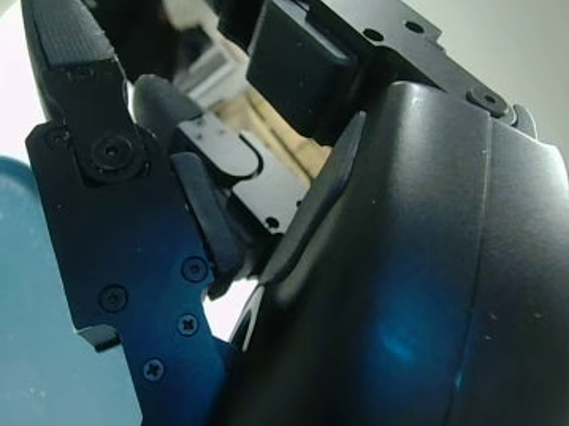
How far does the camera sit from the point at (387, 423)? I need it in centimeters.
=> 5.5 centimeters.
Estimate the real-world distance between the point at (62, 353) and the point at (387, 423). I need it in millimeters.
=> Estimated: 229 millimeters.
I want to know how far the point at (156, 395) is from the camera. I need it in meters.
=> Estimated at 0.068 meters.
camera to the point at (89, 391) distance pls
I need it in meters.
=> Around 0.242 meters.
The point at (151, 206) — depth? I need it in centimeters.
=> Maybe 7.5 centimeters.
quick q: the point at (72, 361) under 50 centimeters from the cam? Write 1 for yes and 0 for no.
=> 1
